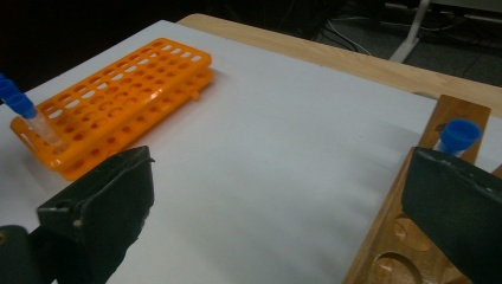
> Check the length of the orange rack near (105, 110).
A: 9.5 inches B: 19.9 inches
A
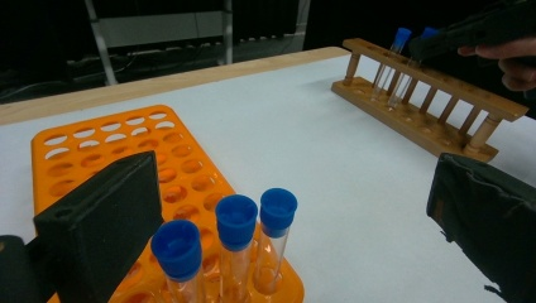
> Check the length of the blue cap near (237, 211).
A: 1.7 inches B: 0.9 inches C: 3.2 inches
B
